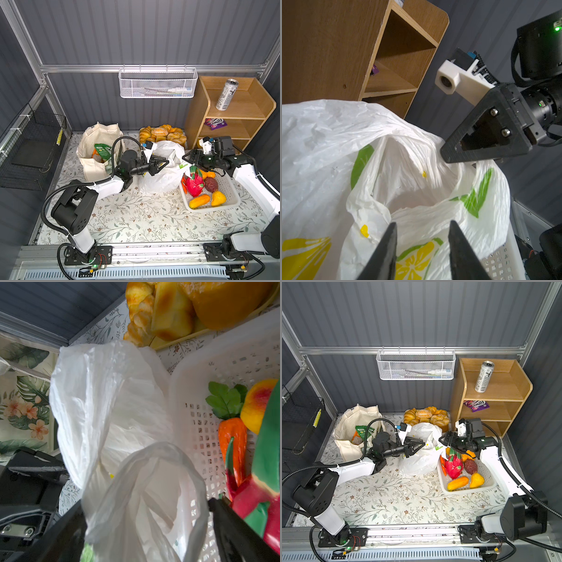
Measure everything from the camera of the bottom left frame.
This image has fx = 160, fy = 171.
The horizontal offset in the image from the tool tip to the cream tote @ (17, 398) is 26.3 cm left.
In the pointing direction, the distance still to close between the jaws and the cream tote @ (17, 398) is 23.8 cm.
